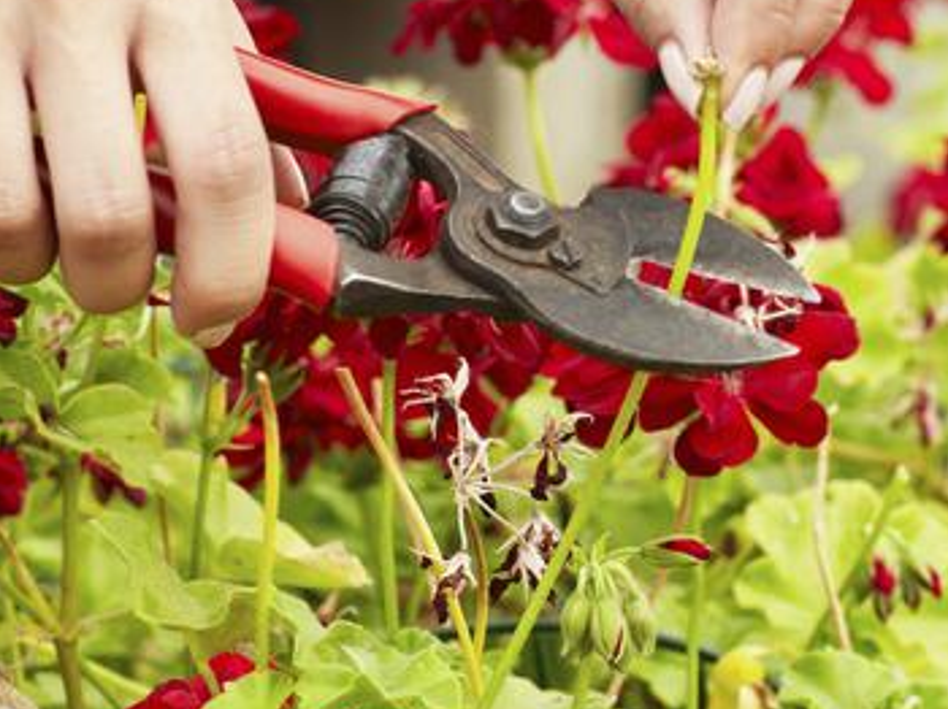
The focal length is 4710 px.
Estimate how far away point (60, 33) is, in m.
0.80
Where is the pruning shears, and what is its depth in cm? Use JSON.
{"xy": [472, 231], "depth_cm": 89.9}
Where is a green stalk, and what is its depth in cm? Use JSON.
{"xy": [616, 437], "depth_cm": 88.2}
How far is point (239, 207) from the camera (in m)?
0.81
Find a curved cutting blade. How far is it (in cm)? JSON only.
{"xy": [651, 331], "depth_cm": 89.2}
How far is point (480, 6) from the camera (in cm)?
110.6
